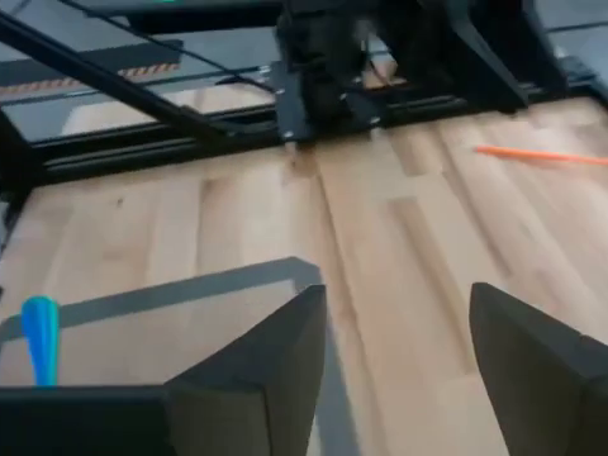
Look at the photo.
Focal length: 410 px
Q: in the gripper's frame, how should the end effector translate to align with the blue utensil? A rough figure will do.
20 cm left; 8 cm down.
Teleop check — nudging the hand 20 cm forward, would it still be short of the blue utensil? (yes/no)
No.
